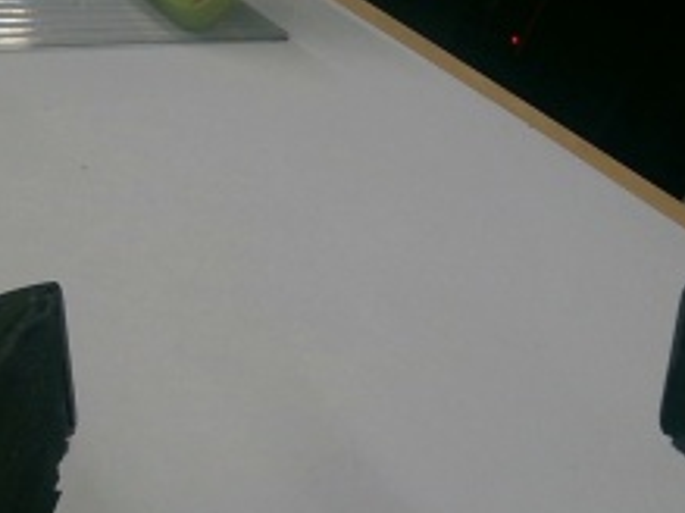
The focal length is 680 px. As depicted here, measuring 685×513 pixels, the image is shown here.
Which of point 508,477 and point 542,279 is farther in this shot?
point 542,279

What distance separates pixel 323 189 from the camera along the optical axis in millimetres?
317

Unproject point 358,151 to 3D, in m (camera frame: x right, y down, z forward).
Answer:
(0.008, -0.054, 0.356)

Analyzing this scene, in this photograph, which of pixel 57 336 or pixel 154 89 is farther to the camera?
pixel 154 89

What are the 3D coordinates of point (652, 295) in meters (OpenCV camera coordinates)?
(0.154, 0.020, 0.347)

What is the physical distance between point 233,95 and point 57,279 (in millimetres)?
172

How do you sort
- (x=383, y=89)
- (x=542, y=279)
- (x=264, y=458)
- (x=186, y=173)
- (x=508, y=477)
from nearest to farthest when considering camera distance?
(x=264, y=458) → (x=508, y=477) → (x=186, y=173) → (x=542, y=279) → (x=383, y=89)

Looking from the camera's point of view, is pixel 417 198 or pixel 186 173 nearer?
pixel 186 173

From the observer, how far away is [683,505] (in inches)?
9.39

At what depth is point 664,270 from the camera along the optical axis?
1.224ft

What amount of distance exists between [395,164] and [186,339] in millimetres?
180

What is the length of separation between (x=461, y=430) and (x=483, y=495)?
2.4 cm

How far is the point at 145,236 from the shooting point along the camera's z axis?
24.7 cm

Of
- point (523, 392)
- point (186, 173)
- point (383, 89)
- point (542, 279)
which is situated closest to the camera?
point (523, 392)

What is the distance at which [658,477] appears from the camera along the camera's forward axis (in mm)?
245

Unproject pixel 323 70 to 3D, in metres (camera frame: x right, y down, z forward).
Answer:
(-0.012, -0.116, 0.425)

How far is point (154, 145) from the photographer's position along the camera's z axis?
0.295 metres

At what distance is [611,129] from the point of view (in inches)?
68.30

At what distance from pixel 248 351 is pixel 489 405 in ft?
0.290

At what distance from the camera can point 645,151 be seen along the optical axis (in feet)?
5.496

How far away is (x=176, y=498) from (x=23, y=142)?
0.543 feet

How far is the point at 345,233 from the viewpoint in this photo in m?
0.294

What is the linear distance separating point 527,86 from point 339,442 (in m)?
1.920
